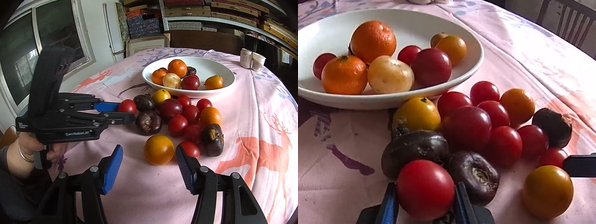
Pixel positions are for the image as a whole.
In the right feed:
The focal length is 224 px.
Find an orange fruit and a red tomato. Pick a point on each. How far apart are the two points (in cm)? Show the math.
Orange fruit: at (547, 192), depth ≈ 12.3 cm
Red tomato: at (425, 189), depth ≈ 10.7 cm
Offset across the image ≈ 7.8 cm
Depth offset = 12.3 − 10.7 = 1.6 cm
Total distance = √(offset across the image² + depth offset²) = √(7.8² + 1.6²) = 8.0 cm
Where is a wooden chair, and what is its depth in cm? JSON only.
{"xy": [577, 22], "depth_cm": 72.1}
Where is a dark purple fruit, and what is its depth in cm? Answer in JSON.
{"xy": [473, 174], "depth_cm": 13.9}
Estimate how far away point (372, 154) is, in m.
0.172
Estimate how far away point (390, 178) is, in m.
0.144
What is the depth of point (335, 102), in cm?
16.7
